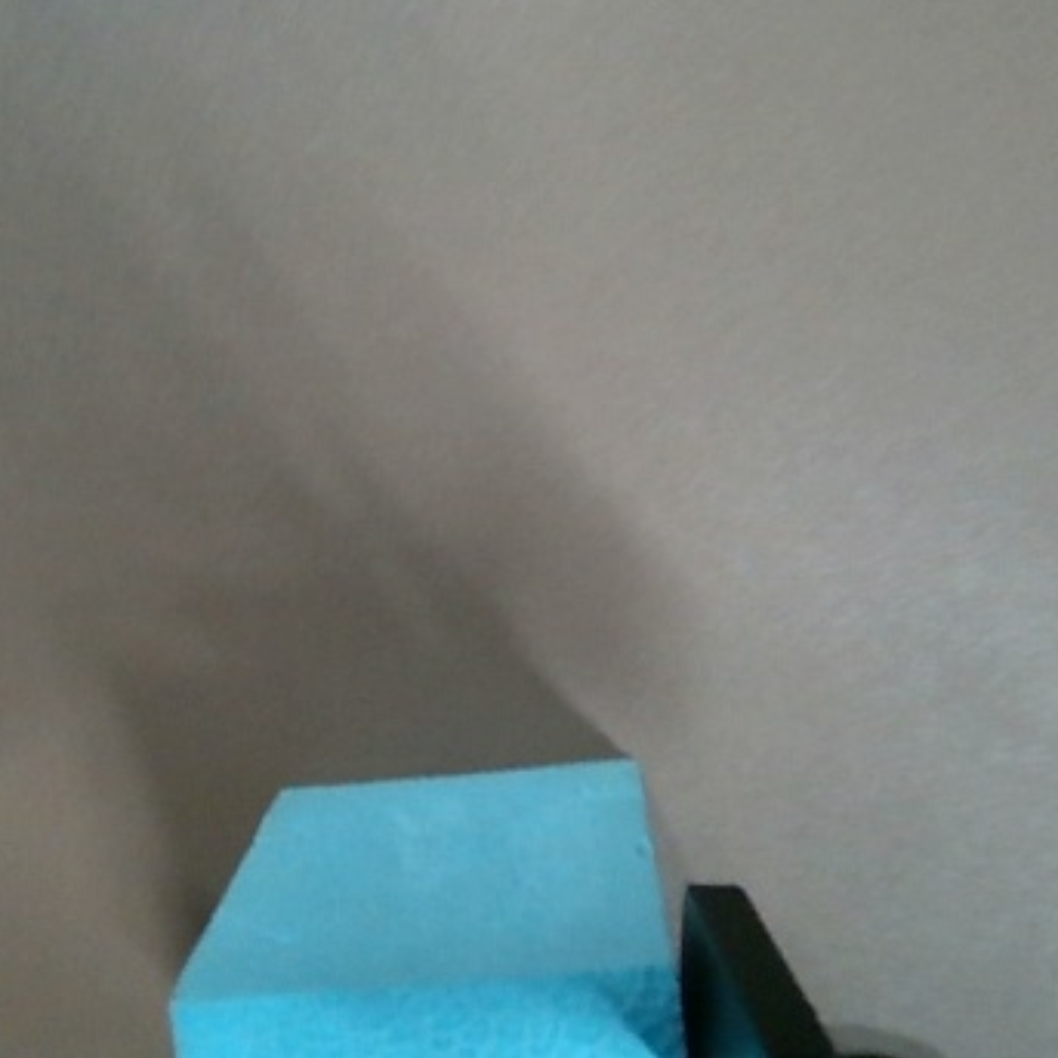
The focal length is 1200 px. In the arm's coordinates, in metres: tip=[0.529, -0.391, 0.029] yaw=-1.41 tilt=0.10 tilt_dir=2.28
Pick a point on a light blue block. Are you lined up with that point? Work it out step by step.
Light blue block: at (445, 1004)
Spot straight below the gripper: (332, 943)
Gap right in the image ≈ 0.018 m
Gap up in the image ≈ 0.009 m (measured in the arm's xy plane; from this camera angle, the point appears below the landing spot)
Image right, in the arm's axes = (cos(yaw), sin(yaw)) = (cos(-1.41), sin(-1.41)) = (0.160, -0.987)
Image up, in the arm's axes = (-sin(yaw), cos(yaw)) = (0.987, 0.160)
Move = gap right × image right + gap up × image up = 0.018 × (0.160, -0.987) + 0.009 × (0.987, 0.160) = (0.012, -0.016) m
New position = tip + move = (0.529, -0.391) + (0.012, -0.016) = (0.541, -0.407) m
Distance to move = √(0.012² + (-0.016)²) = 0.02000 m
Lined up (within 0.02 m)? 0.02000 ≥ 0.02, so no
